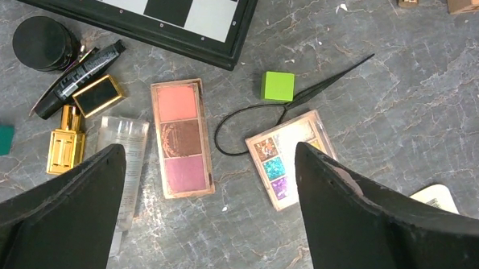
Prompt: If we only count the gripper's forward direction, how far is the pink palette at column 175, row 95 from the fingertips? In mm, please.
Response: That'd be 131 millimetres.

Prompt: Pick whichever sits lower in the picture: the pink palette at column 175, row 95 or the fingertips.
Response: In the picture, the fingertips appear lower than the pink palette at column 175, row 95.

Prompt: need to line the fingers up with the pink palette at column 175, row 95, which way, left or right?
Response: For the pink palette at column 175, row 95, it's left.

